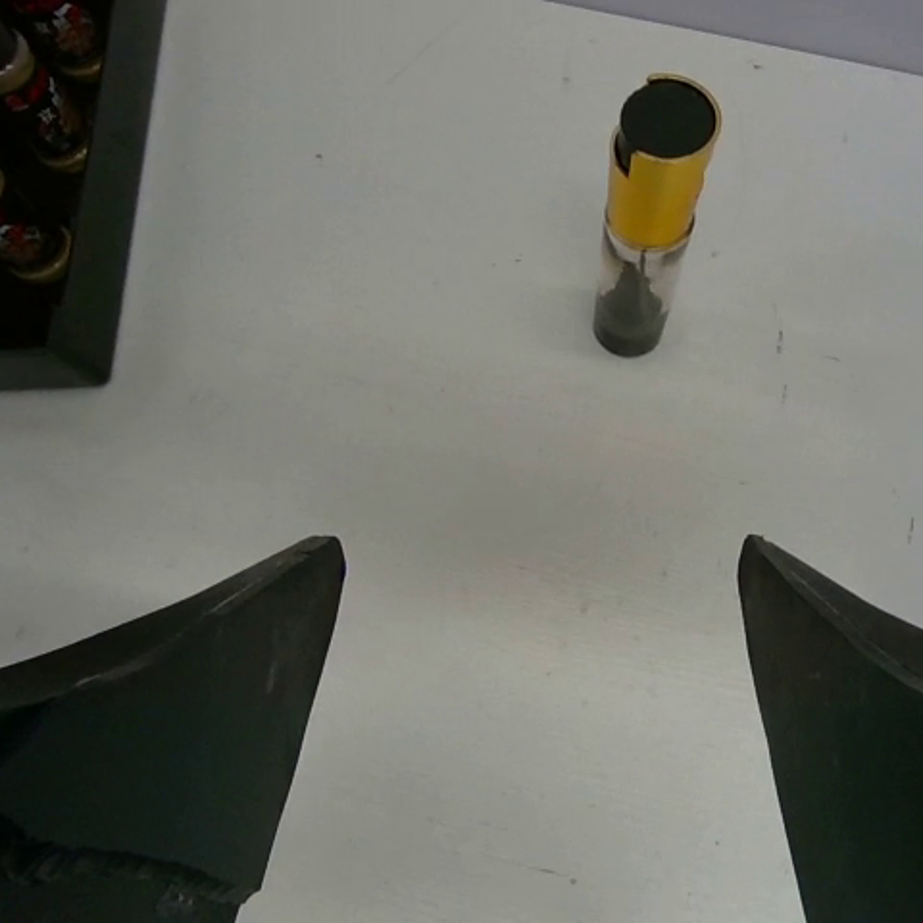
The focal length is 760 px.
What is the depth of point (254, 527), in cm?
41.3
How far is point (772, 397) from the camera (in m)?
0.443
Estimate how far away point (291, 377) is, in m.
0.441
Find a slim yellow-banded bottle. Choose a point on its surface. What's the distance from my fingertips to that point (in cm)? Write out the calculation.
Where the fingertips would meet: at (537, 556), depth ≈ 14.9 cm
Slim yellow-banded bottle: at (666, 135), depth ≈ 29.1 cm
Ahead = object depth - fingertip depth = 29.1 - 14.9 = 14.2 cm
Right of the fingertips ≈ 4.4 cm
Down from the fingertips ≈ -14.7 cm
Total distance = √(ahead² + right² + down²) = √(14.2² + 4.4² + (-14.7)²) = 20.9 cm
